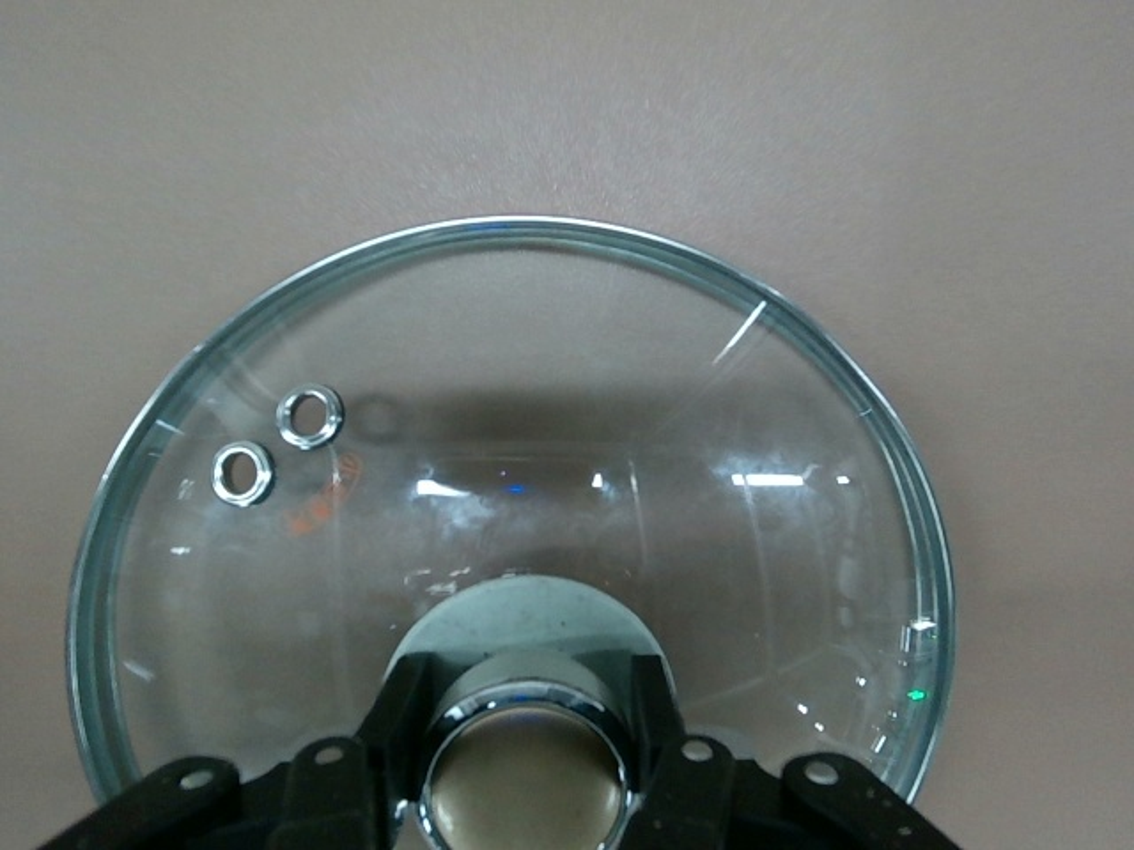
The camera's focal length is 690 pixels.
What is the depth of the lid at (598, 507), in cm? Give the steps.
Physical size ≈ 22.7 cm
Endpoints: (94, 507), (934, 507)
Apparent size = 934 - 94 = 840 px
Distance from the camera = focal length × physical size / apparent size = 690 × 22.7 / 840 = 18.6 cm
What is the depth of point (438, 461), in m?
0.19
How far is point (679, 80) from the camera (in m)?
0.18
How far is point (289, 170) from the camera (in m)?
0.18
